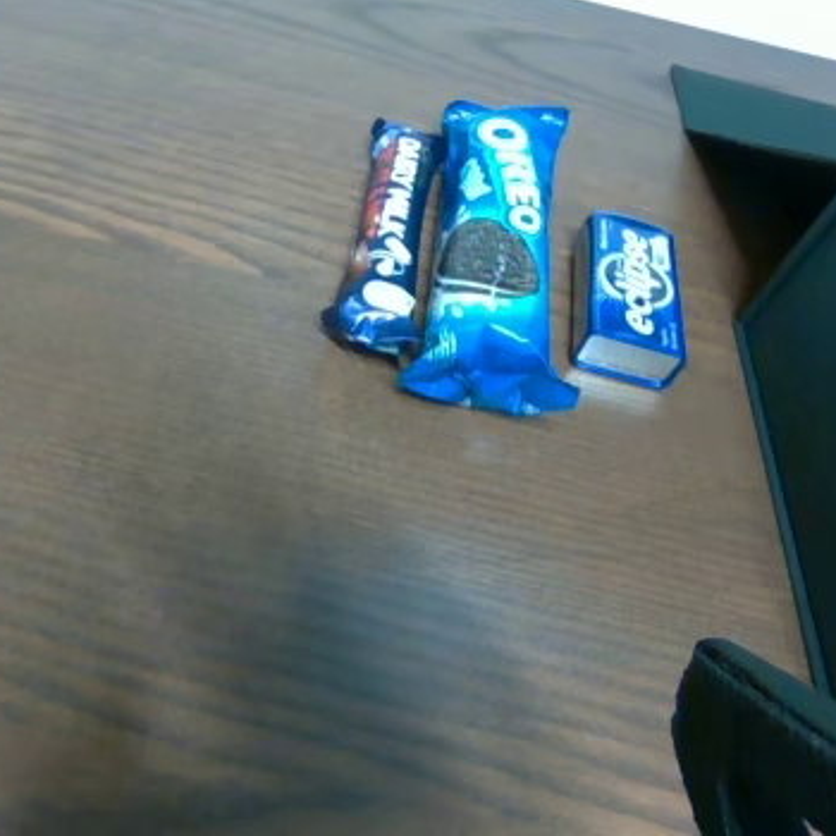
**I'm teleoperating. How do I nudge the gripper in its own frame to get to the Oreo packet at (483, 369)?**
0.057 m right, 0.031 m down, 0.170 m forward

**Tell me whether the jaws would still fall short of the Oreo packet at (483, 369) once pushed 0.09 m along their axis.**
Yes

